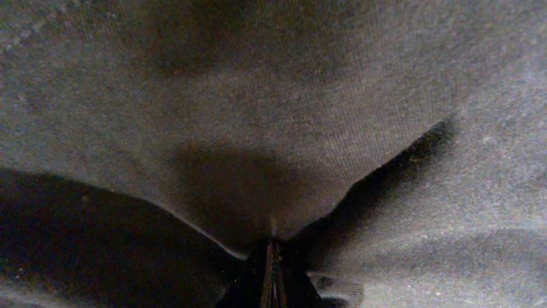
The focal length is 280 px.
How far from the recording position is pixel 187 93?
72mm

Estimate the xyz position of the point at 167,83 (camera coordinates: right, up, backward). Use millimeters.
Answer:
(-27, 18, -70)

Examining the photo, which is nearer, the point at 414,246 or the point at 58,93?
the point at 58,93

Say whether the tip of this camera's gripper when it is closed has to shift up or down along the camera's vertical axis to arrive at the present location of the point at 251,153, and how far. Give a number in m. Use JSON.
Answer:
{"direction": "up", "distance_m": 0.034}

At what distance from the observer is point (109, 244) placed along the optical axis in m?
0.091

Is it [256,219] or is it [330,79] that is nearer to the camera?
[330,79]

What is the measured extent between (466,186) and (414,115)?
3.0cm

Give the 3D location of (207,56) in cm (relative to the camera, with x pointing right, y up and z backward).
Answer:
(-1.6, 2.4, -6.7)

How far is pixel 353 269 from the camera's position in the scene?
0.101m

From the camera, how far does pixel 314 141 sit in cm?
7.7

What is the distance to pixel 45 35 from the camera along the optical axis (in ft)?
0.199

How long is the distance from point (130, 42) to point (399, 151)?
78 mm

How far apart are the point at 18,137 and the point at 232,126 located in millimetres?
56

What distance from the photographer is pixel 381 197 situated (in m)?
0.088

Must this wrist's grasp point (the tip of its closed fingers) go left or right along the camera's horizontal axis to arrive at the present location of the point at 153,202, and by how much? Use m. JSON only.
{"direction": "left", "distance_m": 0.038}

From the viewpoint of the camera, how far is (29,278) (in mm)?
91

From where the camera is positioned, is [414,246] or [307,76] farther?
[414,246]

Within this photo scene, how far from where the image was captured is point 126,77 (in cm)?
6.8

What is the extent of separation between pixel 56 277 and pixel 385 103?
11.8cm

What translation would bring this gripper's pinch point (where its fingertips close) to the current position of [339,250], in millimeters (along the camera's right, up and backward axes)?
(23, 1, -1)

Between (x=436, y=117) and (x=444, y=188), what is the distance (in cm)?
2.3

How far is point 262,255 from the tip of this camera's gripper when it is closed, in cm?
1.7

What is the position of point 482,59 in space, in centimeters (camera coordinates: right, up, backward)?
(5.0, 2.3, -6.6)

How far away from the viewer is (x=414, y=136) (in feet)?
0.262
